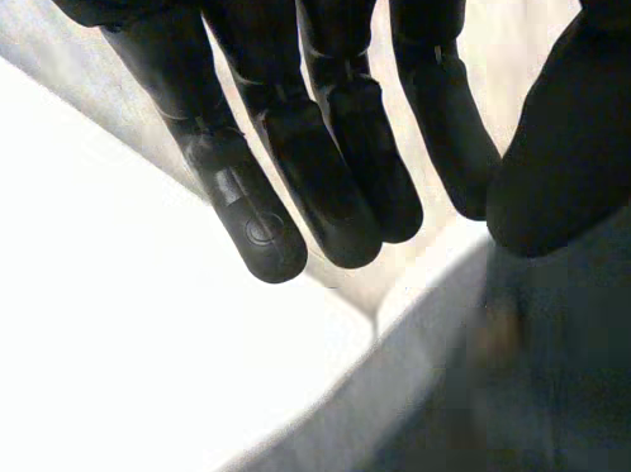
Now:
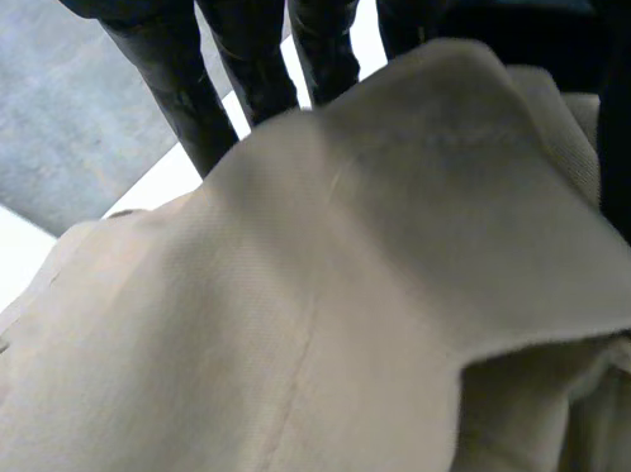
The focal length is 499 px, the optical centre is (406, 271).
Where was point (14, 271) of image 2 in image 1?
[335, 351]
